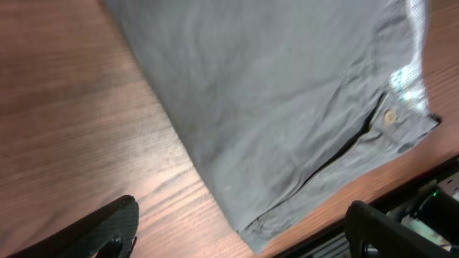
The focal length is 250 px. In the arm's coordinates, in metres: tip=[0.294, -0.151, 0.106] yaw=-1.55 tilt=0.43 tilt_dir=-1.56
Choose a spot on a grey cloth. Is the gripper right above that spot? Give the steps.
Grey cloth: at (268, 59)
Where the gripper would land: (179, 102)
Gap right in the image: about 0.078 m
Gap up in the image: about 0.026 m
Image right, in the arm's axes = (cos(yaw), sin(yaw)) = (cos(-1.55), sin(-1.55)) = (0.021, -1.000)
Image up, in the arm's axes = (-sin(yaw), cos(yaw)) = (1.000, 0.021)
Move = gap right * image right + gap up * image up = 0.078 * (0.021, -1.000) + 0.026 * (1.000, 0.021) = (0.028, -0.077) m
Goal = tip + move = (0.294, -0.151) + (0.028, -0.077) = (0.322, -0.228) m
Length of the move = sqrt(0.028^2 + (-0.077)^2) = 0.082 m
Lined up (within 0.02 m)? 0.082 >= 0.02, so no
